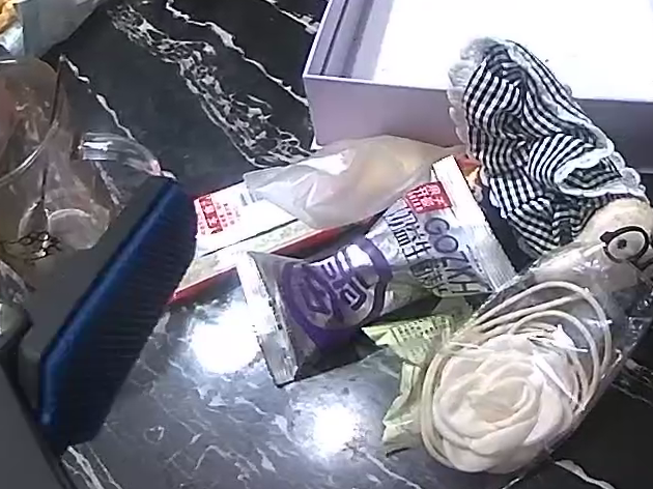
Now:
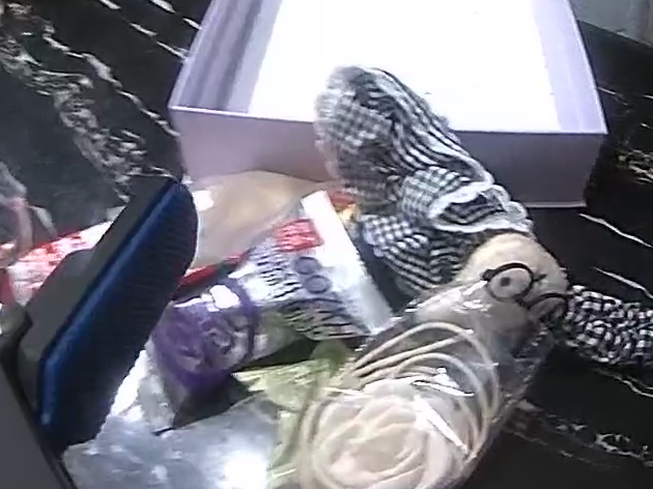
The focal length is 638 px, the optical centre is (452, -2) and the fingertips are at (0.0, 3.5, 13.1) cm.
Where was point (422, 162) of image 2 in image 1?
[548, 129]
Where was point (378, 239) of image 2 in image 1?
[504, 202]
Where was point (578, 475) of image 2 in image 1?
out of view
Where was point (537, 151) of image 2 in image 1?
[651, 120]
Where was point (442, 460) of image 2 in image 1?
[553, 412]
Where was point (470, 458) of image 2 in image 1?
[578, 411]
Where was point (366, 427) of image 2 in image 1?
[486, 379]
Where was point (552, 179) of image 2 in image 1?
out of view
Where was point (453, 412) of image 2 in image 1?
[566, 367]
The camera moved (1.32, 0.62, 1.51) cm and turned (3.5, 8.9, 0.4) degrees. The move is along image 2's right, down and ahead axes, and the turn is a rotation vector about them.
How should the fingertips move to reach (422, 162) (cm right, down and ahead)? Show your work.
Match in image 1: (548, 129)
Lens distortion: too large to triangulate
Estimated depth ≈ 26.0 cm
Right of the camera = (x - centre x) * depth / focal length = (422 - 452) * 26.0 / 638 = -1.2 cm
Down from the camera = (y - centre y) * depth / focal length = (162 - (-2)) * 26.0 / 638 = 6.7 cm
Offset = (right, down, depth) - fingertips = (-1.2, 6.7, 26.0) - (0.0, 3.5, 13.1) = (-1.2, 3.2, 12.9) cm
Would closing now pinch that exact spot? no
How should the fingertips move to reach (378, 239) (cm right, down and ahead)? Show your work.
Match in image 1: (504, 202)
Lens distortion: too large to triangulate
Estimated depth ≈ 25.8 cm
Right of the camera ≈ -3.2 cm
Down from the camera ≈ 10.3 cm
Offset = (right, down, depth) - fingertips = (-3.2, 10.3, 25.8) - (0.0, 3.5, 13.1) = (-3.2, 6.8, 12.7) cm
Would closing now pinch that exact spot? no
